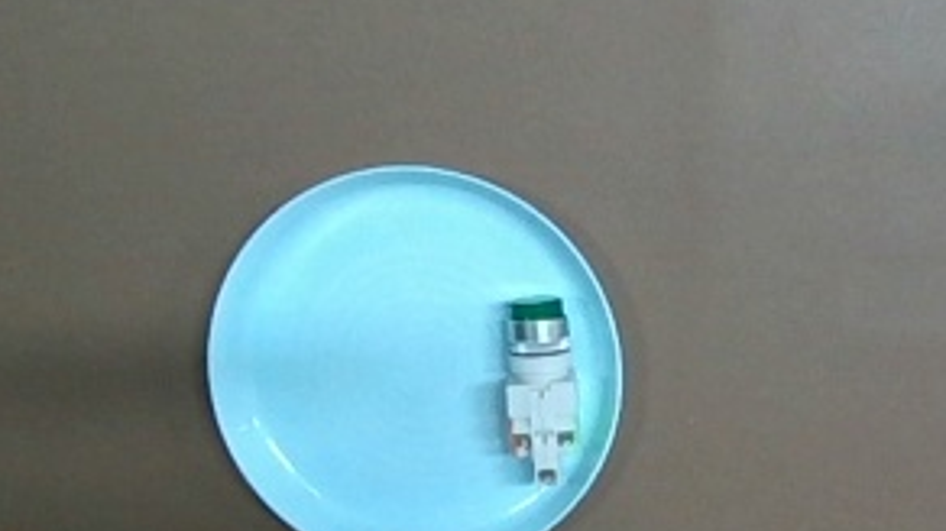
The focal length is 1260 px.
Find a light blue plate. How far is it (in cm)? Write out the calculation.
Pixel: (357, 325)
Opposite edges: (208, 369), (620, 369)
Span in pixels = 620 - 208 = 412 px
Actual span: about 18.5 cm
Depth = focal length * actual span / span in pixels = 1260 * 18.5 / 412 = 56.6 cm
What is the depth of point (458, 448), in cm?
58.0
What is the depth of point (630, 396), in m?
0.58
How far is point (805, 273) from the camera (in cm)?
56.4
